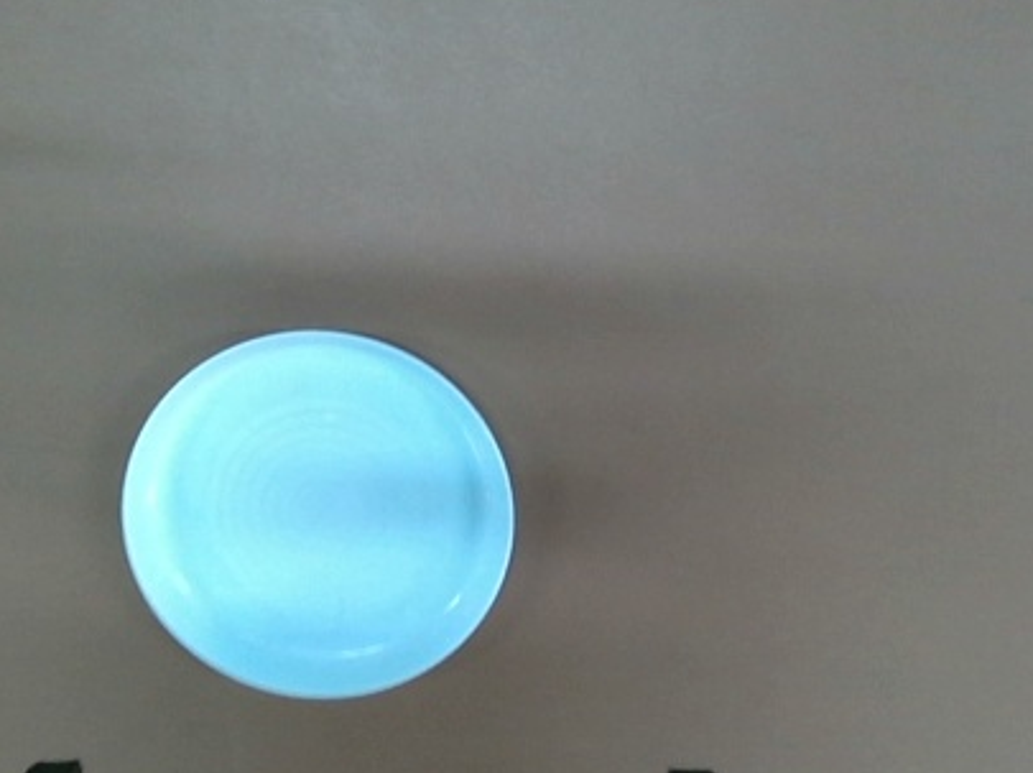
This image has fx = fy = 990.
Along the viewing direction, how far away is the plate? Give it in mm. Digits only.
483
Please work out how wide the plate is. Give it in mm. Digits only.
187
